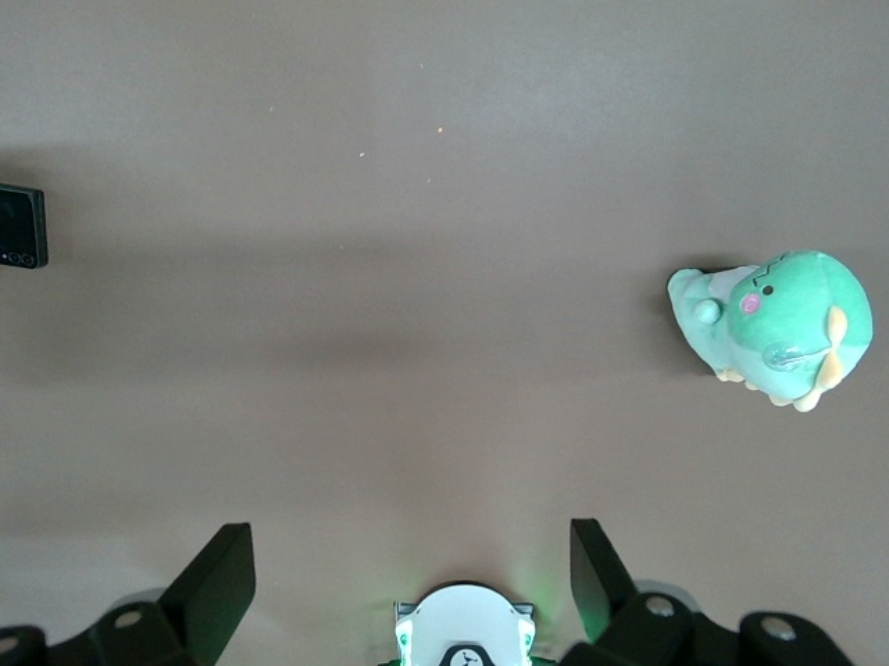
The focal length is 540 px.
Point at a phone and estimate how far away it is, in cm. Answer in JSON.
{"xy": [21, 226], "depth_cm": 55.3}
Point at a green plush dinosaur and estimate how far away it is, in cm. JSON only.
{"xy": [771, 326], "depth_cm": 42.3}
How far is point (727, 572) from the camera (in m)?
0.695
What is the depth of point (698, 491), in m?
0.657
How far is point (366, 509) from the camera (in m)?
0.672
